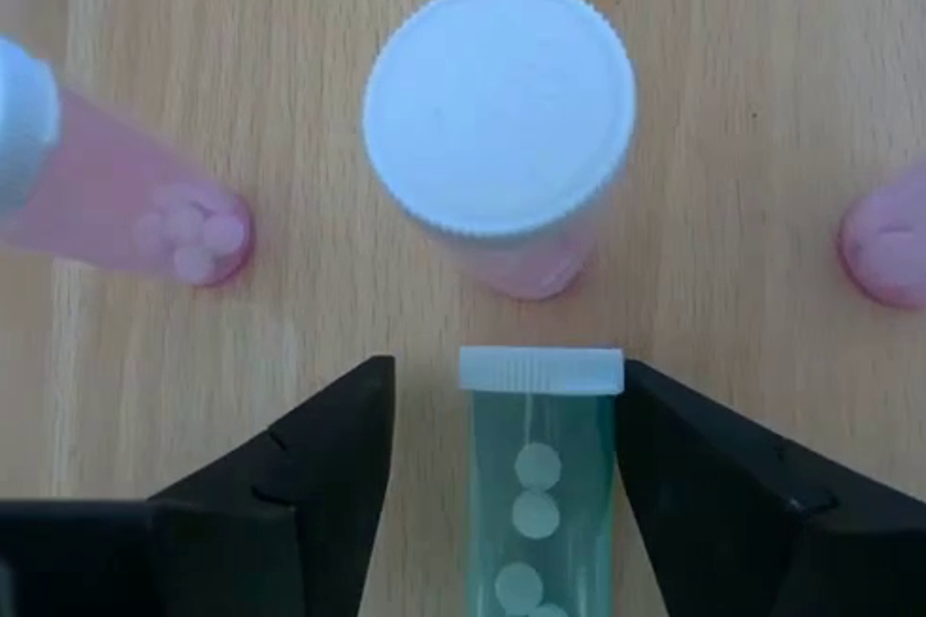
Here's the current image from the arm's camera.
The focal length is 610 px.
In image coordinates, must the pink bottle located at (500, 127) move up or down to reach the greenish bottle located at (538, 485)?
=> Down.
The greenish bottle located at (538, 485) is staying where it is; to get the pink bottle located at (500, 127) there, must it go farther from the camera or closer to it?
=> Farther.
